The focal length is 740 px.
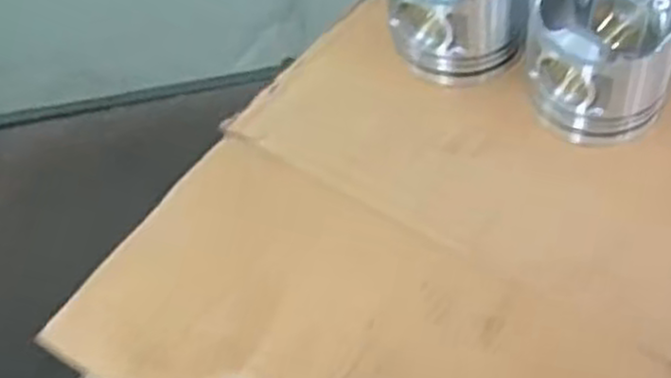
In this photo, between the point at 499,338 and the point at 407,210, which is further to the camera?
the point at 407,210

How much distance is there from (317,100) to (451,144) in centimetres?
11.6

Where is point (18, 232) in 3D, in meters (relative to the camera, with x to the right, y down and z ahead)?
(-0.645, 0.099, 1.779)

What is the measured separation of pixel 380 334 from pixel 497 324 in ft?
0.260

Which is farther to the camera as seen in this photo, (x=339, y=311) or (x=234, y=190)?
(x=234, y=190)

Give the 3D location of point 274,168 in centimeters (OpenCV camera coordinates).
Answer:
(-4.0, -1.5, 58.2)

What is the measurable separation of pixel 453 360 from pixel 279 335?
4.73 inches

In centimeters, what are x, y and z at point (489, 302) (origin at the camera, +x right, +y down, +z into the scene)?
(10.5, 7.7, 49.1)

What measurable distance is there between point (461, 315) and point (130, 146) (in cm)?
132.4

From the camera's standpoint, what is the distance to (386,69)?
25.47 inches

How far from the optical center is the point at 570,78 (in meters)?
0.526

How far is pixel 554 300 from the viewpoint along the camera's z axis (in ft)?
1.563

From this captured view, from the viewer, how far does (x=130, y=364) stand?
0.534 metres

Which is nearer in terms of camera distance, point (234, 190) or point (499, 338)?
point (499, 338)

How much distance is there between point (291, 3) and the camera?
1.506m

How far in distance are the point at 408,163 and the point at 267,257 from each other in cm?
12.5

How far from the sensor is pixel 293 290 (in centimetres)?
53.4

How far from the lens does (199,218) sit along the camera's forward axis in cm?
57.1

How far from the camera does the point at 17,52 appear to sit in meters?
1.696

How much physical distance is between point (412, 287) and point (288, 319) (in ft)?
0.285

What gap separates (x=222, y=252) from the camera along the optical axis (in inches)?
21.92
